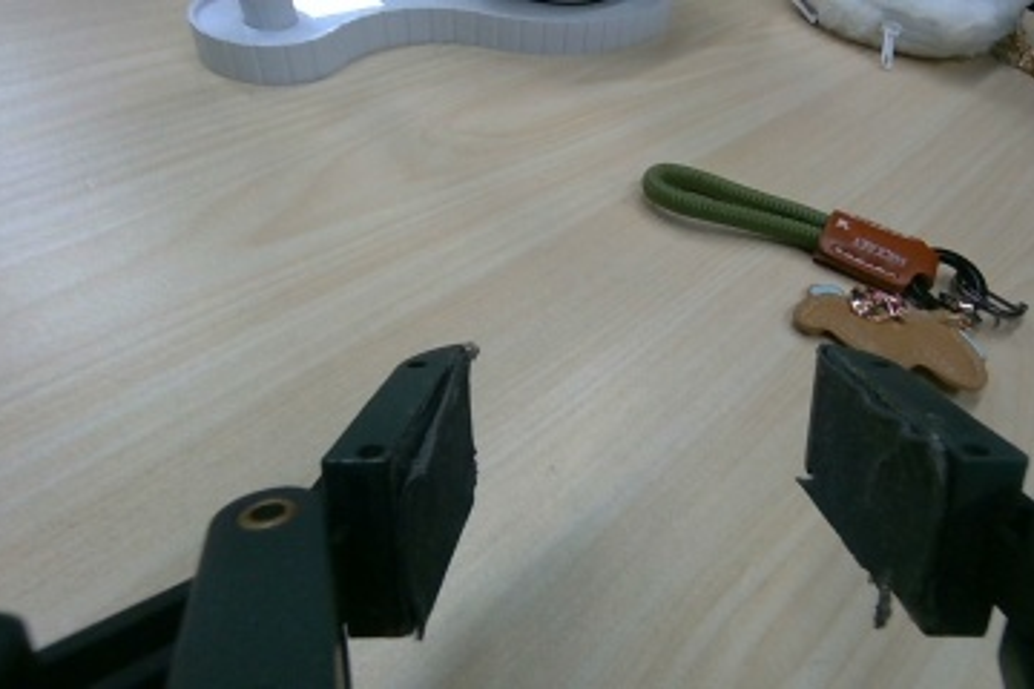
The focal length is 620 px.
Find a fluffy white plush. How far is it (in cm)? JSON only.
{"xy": [932, 35], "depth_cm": 33.6}
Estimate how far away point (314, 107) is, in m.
0.234
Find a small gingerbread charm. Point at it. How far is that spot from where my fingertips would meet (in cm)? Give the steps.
Where the fingertips would meet: at (648, 380), depth ~ 11.2 cm
Small gingerbread charm: at (868, 320), depth ~ 19.5 cm
Forward = object depth - fingertip depth = 19.5 - 11.2 = 8.3 cm
Right of the fingertips ~ 7.7 cm
Down from the fingertips ~ -1.4 cm
Total distance = sqrt(forward**2 + right**2 + down**2) = sqrt(8.3**2 + 7.7**2 + (-1.4)**2) = 11.4 cm
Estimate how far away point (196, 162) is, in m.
0.204
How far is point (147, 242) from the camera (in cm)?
17.8
